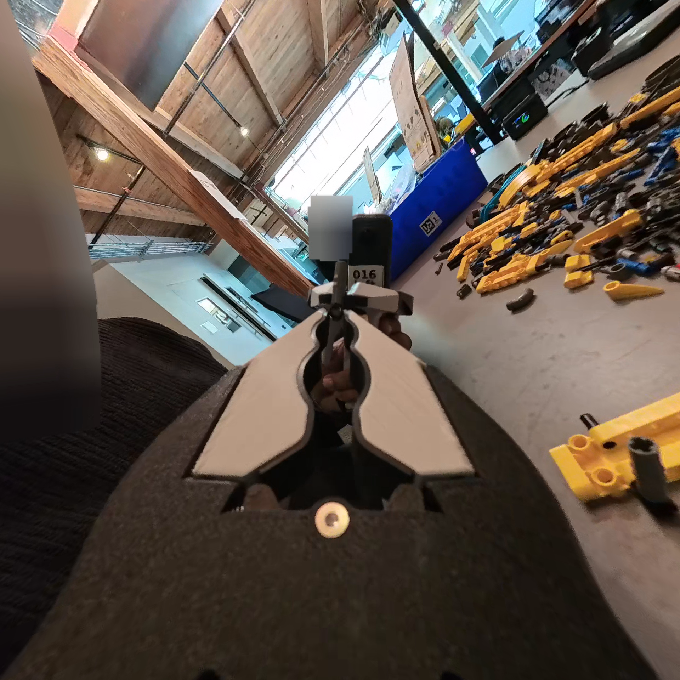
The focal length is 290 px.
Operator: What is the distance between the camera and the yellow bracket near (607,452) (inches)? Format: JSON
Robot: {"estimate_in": 4.5}
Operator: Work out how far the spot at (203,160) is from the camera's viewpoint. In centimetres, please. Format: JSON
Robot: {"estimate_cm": 450.7}
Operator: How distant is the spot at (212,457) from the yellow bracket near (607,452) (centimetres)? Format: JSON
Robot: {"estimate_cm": 14.6}
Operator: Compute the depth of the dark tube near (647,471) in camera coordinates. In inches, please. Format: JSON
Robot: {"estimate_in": 3.4}
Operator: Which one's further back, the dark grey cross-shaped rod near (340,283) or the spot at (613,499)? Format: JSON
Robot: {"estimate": "dark grey cross-shaped rod near (340,283)"}
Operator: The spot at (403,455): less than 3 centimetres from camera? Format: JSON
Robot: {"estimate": false}
